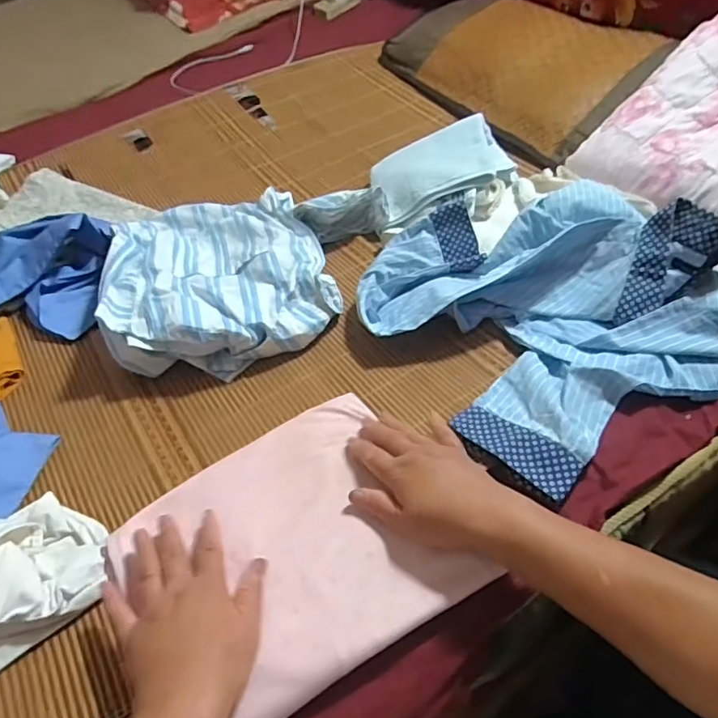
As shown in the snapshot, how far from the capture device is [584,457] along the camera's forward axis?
1.661 ft

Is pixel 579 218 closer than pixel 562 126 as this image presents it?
Yes

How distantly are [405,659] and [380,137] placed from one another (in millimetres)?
906

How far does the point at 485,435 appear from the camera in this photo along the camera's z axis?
535mm

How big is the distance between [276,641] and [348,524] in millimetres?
112

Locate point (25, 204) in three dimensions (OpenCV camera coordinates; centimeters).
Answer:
(-55.5, -25.6, 94.8)

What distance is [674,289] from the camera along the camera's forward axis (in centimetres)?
59.5

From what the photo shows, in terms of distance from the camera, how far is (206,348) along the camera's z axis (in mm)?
631

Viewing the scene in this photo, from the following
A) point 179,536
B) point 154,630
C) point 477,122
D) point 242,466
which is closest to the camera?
point 154,630

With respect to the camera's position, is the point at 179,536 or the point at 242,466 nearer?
the point at 179,536

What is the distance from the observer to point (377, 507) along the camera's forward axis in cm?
46.8

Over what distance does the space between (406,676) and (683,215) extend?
53.7cm

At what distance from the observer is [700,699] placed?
337 mm

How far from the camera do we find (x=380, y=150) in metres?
1.028

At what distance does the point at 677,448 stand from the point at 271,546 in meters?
0.399

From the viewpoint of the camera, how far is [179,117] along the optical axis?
1116 millimetres

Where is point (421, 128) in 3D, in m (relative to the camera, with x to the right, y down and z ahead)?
(0.118, -0.432, 1.058)

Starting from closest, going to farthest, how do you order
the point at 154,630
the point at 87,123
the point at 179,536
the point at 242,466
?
the point at 154,630 → the point at 179,536 → the point at 242,466 → the point at 87,123

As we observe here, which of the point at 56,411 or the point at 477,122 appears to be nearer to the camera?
the point at 56,411

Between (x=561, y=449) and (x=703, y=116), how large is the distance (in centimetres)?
57.0

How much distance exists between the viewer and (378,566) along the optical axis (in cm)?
45.1

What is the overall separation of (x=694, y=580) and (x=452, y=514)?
0.546 ft

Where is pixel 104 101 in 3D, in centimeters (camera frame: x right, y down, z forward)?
(-56.4, -56.9, 127.1)
